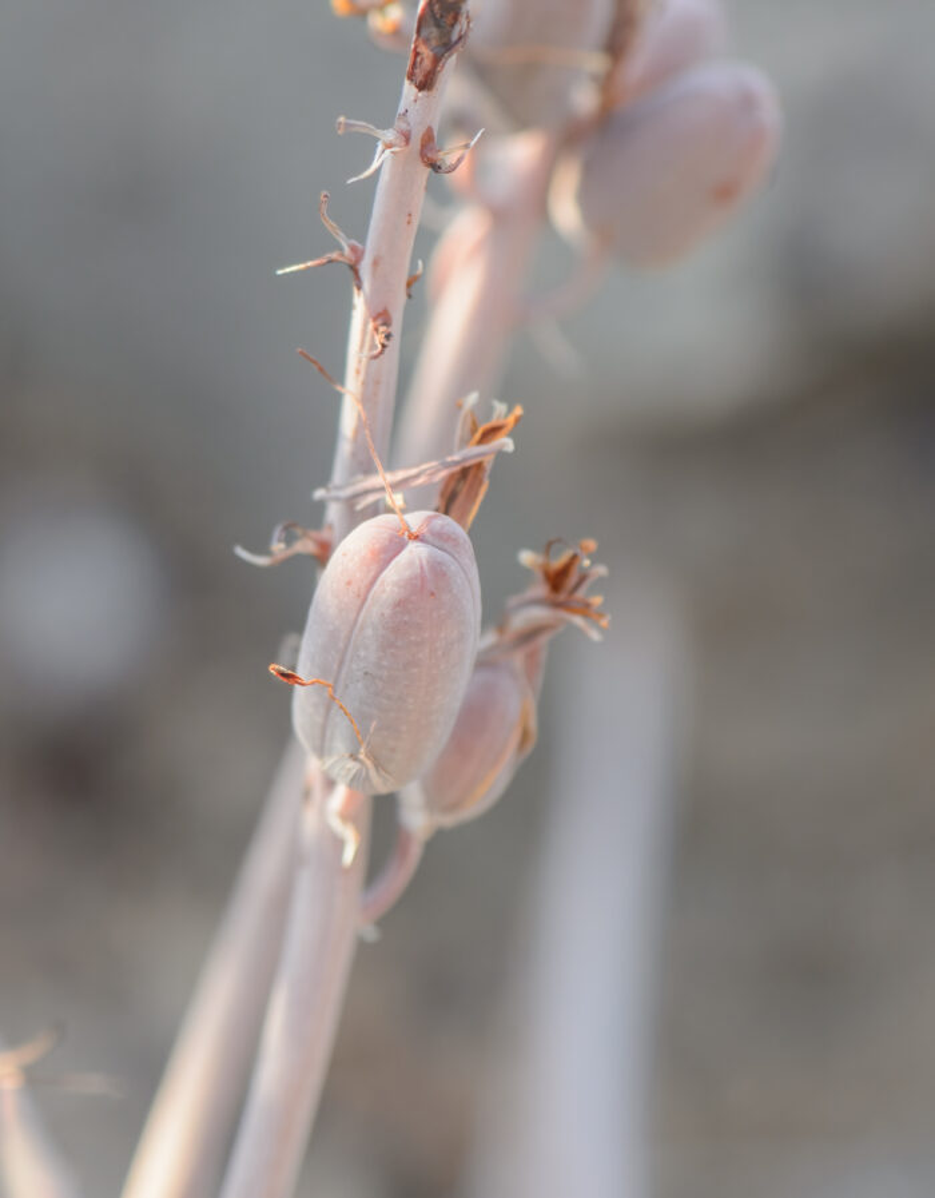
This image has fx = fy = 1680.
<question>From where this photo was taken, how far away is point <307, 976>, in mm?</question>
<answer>99mm</answer>
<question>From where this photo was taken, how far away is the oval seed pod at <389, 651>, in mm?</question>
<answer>83mm</answer>
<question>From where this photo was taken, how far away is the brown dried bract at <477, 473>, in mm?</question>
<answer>90mm</answer>
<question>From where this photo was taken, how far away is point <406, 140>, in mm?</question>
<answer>83mm</answer>
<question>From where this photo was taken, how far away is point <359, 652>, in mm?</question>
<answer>84mm</answer>
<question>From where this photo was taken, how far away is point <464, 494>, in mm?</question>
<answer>91mm</answer>
